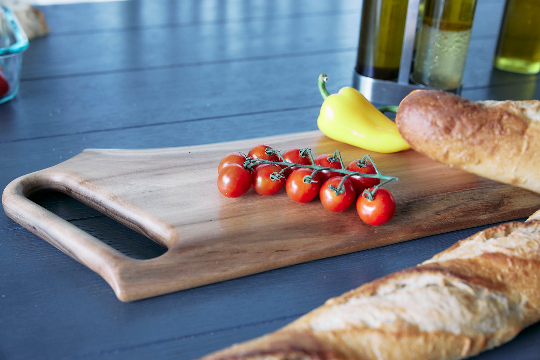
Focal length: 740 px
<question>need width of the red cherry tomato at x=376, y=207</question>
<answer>Approximately 1.1 in</answer>
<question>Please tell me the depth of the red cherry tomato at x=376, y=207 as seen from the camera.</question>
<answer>Approximately 20.9 in</answer>
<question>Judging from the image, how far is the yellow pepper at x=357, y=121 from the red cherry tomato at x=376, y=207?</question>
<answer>Approximately 5.5 in</answer>
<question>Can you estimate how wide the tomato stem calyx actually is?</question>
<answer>Approximately 1.1 in</answer>
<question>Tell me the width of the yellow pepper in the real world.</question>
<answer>Approximately 1.7 in</answer>
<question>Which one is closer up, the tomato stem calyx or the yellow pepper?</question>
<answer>The tomato stem calyx</answer>
